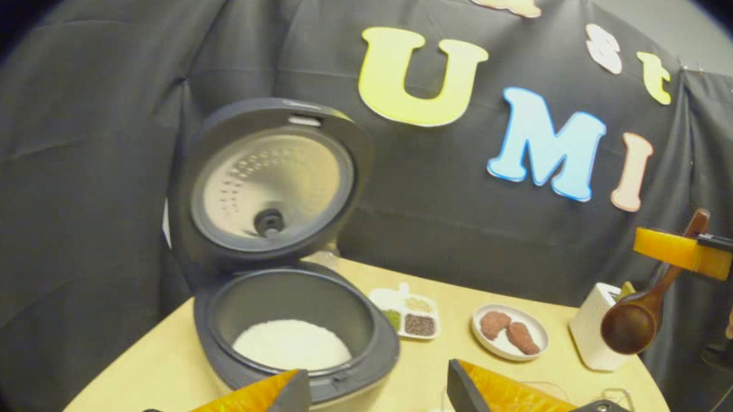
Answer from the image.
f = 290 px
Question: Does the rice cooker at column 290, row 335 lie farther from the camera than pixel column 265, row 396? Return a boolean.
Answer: true

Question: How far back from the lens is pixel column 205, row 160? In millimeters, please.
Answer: 280

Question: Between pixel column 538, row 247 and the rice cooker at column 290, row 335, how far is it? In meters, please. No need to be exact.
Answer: 0.85

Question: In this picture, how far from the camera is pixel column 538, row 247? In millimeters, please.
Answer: 852

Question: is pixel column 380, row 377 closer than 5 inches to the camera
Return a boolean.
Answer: false

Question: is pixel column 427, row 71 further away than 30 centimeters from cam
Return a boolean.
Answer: true

